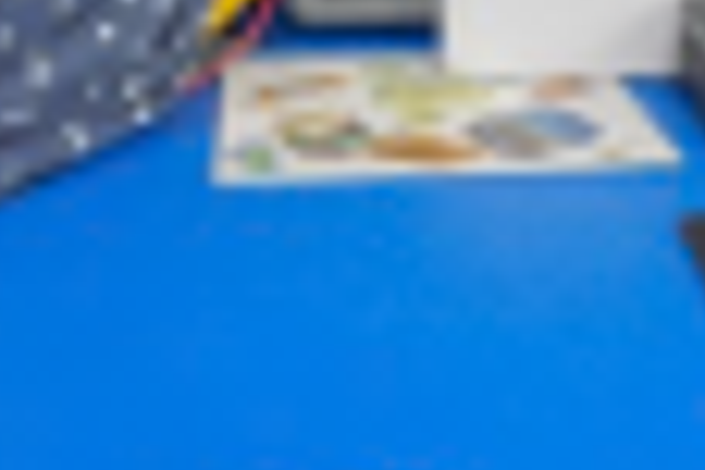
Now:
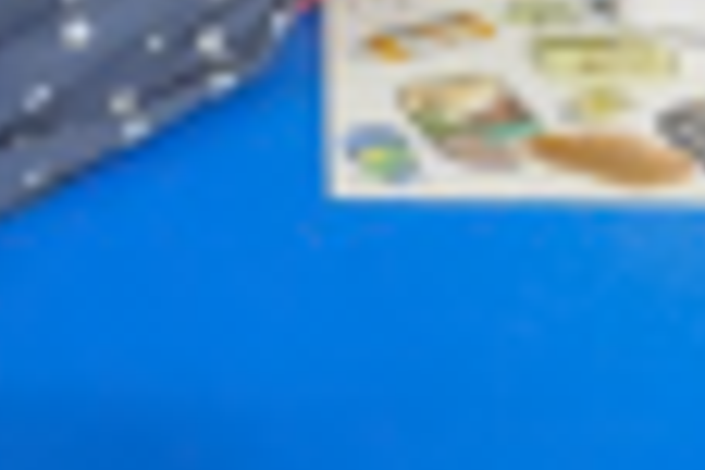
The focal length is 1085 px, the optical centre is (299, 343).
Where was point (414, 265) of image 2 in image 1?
[271, 215]
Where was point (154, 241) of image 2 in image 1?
[93, 213]
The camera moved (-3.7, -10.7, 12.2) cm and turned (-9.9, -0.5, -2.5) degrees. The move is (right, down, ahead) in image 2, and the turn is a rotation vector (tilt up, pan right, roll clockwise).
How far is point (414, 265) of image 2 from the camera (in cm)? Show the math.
Match in image 1: (271, 215)
Lens distortion: small
Corrected for the turn = (271, 215) rotated by (9.9, 0.5, 2.5) degrees = (290, 18)
Parallax in y = 18 - 265 = -247 px
Pixels from centre = 18 - 343 = -325 px
Depth = (focal length * move down - pixels from centre * move ahead) / parallax = (1085 * (-10.7) - (-325) * 12.2) / (-247) = (-11609.5 - (-3965)) / (-247) = -7644.5 / (-247) = 30.9 cm
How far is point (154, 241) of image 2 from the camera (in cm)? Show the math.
Match in image 1: (93, 213)
Lens distortion: small
Corrected for the turn = (93, 213) rotated by (9.9, 0.5, 2.5) degrees = (106, 8)
Parallax in y = 8 - 241 = -233 px
Pixels from centre = 8 - 343 = -335 px
Depth = (focal length * move down - pixels from centre * move ahead) / parallax = (1085 * (-10.7) - (-335) * 12.2) / (-233) = (-11609.5 - (-4087)) / (-233) = -7522.5 / (-233) = 32.3 cm
